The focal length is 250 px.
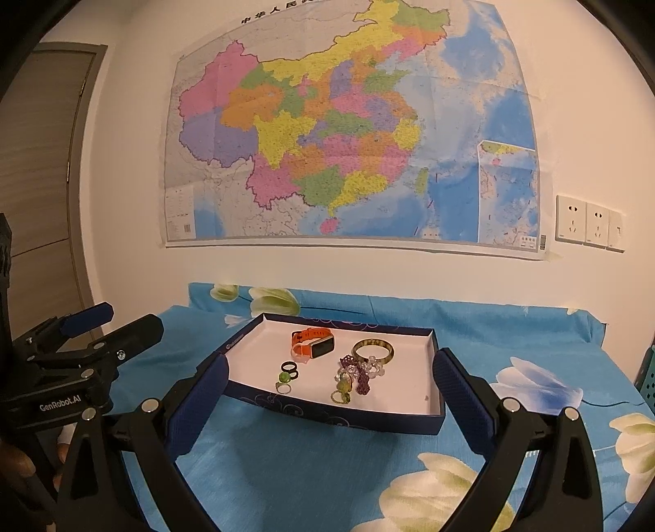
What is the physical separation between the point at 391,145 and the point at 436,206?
0.439 feet

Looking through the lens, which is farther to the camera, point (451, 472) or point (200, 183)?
point (200, 183)

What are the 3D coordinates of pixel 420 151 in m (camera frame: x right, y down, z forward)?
(0.159, -0.229, 0.372)

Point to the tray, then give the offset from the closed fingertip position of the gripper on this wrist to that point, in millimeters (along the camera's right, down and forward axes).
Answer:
[336,413], offset (6, 95, 99)

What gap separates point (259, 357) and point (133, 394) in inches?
8.10

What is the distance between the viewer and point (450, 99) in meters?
0.32

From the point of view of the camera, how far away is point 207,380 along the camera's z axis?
0.08m

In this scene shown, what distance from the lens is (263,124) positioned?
43.9 centimetres

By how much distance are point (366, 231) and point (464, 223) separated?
0.18 m

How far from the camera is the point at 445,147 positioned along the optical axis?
1.168ft

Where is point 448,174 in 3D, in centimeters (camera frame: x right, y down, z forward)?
(20.7, -18.8, 37.1)

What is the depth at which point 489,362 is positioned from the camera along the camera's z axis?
0.30 m

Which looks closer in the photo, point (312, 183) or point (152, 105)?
point (312, 183)

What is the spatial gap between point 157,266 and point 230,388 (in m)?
0.60

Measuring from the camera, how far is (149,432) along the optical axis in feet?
0.16

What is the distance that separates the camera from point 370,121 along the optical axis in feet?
1.25

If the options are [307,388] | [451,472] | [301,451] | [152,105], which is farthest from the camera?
[152,105]

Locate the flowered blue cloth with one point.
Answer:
[310,470]

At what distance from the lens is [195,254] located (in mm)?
589

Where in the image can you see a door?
(37, 164)
